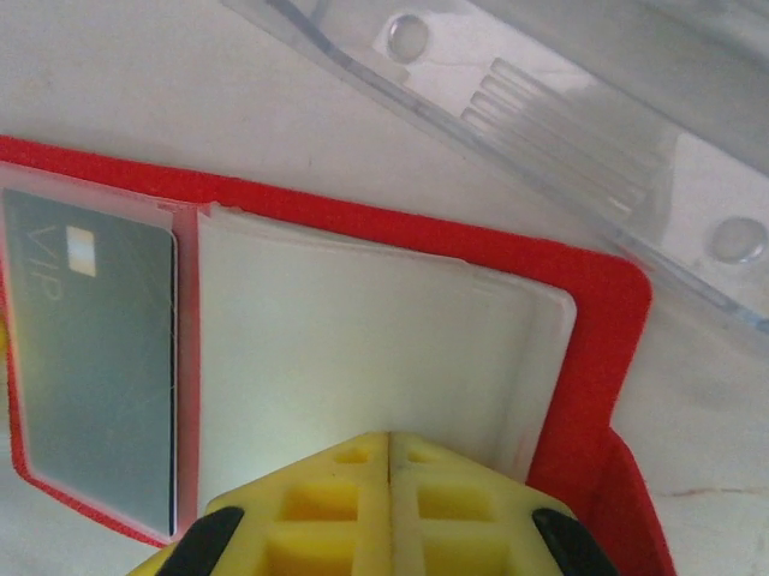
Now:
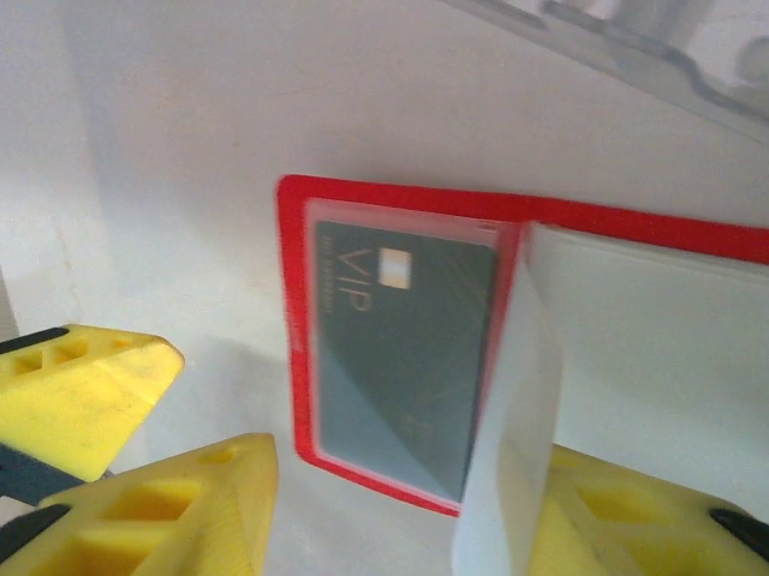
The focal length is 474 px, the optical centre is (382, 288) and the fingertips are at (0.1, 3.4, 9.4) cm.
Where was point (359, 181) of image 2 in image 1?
[41, 143]
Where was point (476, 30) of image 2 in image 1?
out of view
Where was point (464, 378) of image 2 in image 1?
[159, 386]
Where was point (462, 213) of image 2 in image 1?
[141, 188]
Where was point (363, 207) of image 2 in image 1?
[45, 174]
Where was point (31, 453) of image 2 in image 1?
out of view
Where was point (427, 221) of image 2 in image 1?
[107, 196]
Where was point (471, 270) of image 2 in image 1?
[152, 256]
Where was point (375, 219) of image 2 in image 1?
[58, 190]
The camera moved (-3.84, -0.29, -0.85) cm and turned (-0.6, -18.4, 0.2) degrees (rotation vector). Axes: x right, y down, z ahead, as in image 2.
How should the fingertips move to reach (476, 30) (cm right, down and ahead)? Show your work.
Match in image 1: out of view, so can't triangulate
Estimated depth ~ 11.5 cm
Right of the camera = (x - centre x) * depth / focal length = (476 - 382) * 11.5 / 474 = 2.3 cm
Down from the camera = (y - centre y) * depth / focal length = (30 - 288) * 11.5 / 474 = -6.3 cm
From the fingertips = (right, down, depth) - fingertips = (2.3, -6.3, 11.5) - (0.1, 3.4, 9.4) = (2.2, -9.7, 2.1) cm
Between the fingers? no
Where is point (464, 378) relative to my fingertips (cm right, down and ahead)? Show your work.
Match in image 1: (159, 386)
Lens distortion: small
Without the rotation = (159, 386) rotated by (0.6, 18.4, -0.2) degrees = (326, 373)
Shift in x = 326 - 464 = -138 px
Pixels from centre = 326 - 382 = -56 px
Depth = (focal length * move right - pixels from centre * move ahead) / shift = (474 * (-3.84) - (-56) * (-0.85)) / (-138) = (-1820.16 - 47.6) / (-138) = -1867.76 / (-138) = 13.5 cm
Right of the camera = (x - centre x) * depth / focal length = (464 - 382) * 13.5 / 474 = 2.3 cm
Down from the camera = (y - centre y) * depth / focal length = (378 - 288) * 13.5 / 474 = 2.6 cm
From the fingertips = (right, down, depth) - fingertips = (2.3, 2.6, 13.5) - (0.1, 3.4, 9.4) = (2.2, -0.8, 4.1) cm
Between the fingers? no
